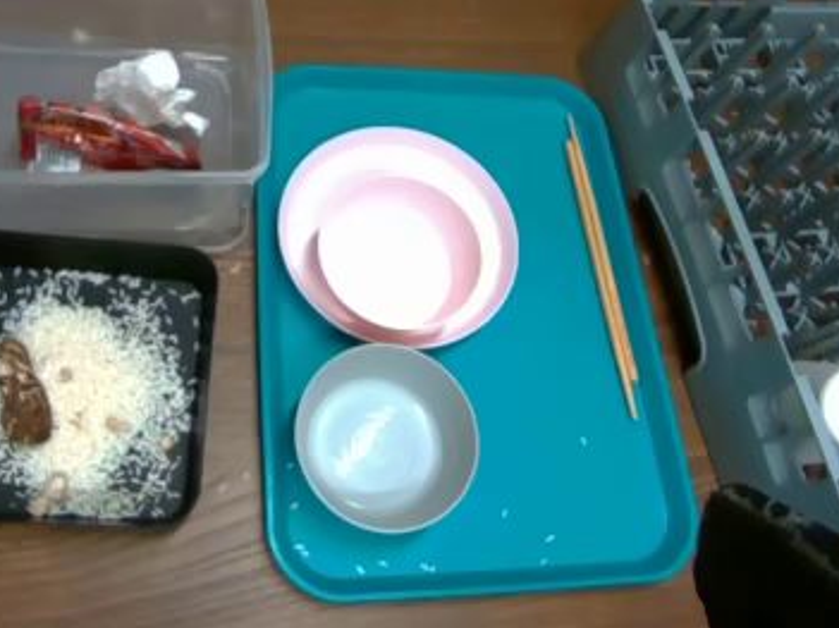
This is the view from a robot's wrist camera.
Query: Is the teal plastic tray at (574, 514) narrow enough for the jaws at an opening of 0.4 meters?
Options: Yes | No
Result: Yes
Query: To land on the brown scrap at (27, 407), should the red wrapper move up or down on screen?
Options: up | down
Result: down
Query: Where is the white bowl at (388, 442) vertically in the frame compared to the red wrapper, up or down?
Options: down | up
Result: down
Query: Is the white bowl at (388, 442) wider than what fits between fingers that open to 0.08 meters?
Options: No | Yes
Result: Yes
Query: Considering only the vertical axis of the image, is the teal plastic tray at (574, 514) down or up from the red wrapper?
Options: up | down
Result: down
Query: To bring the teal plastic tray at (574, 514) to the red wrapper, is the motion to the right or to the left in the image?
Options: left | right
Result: left
